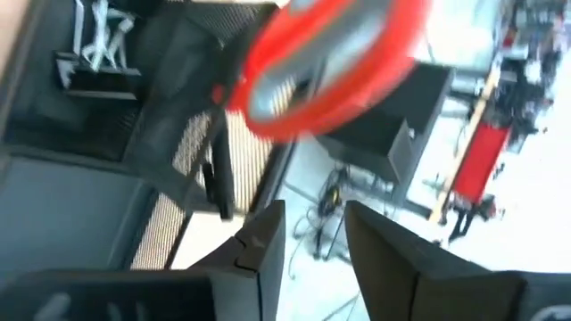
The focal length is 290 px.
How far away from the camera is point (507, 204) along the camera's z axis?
236.4 cm

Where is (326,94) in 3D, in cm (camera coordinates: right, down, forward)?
(1.0, -1.7, 7.2)

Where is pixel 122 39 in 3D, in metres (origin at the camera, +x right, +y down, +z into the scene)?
(-0.097, -0.072, 0.169)

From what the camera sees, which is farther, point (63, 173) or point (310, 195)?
point (310, 195)

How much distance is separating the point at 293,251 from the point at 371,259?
2176 mm

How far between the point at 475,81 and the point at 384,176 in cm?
104.2

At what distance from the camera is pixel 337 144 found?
1775 mm

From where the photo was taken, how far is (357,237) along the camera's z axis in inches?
3.56

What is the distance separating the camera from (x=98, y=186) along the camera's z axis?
0.643ft

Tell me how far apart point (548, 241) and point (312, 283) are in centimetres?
184.8

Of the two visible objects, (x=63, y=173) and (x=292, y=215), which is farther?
(x=292, y=215)

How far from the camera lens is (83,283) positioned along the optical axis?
0.035 m

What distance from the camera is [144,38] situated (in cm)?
16.9

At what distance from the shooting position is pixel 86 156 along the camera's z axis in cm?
16.8

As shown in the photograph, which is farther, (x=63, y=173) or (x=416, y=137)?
(x=416, y=137)

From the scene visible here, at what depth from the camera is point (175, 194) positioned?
0.150 metres

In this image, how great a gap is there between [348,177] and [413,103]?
74.7 centimetres
